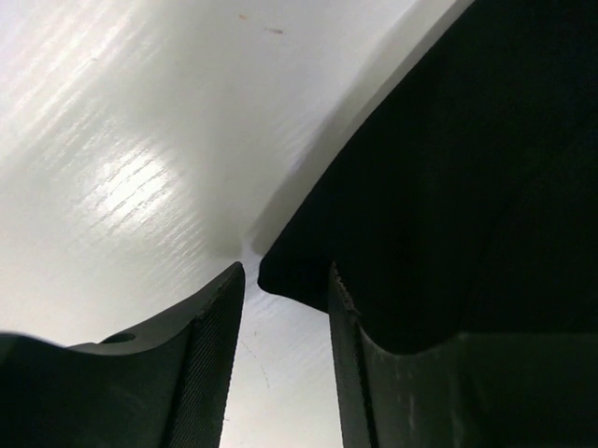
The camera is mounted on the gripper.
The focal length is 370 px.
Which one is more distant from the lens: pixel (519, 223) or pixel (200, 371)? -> pixel (519, 223)
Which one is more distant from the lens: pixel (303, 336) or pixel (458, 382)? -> pixel (303, 336)
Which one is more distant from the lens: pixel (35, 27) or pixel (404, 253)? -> pixel (404, 253)
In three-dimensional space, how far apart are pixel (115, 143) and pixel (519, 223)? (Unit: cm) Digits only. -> 16.4
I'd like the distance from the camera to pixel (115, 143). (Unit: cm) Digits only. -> 13.1
